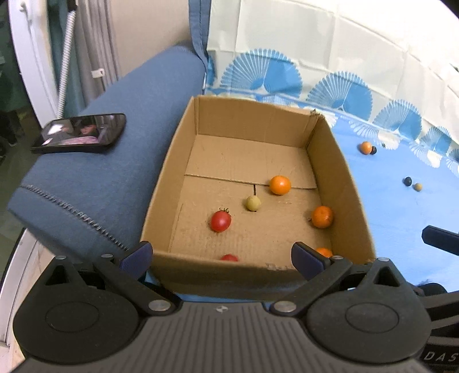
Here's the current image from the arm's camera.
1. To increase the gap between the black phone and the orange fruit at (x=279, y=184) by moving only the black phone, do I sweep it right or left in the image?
left
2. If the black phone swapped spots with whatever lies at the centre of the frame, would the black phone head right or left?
right
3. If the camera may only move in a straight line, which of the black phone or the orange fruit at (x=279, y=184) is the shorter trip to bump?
the black phone
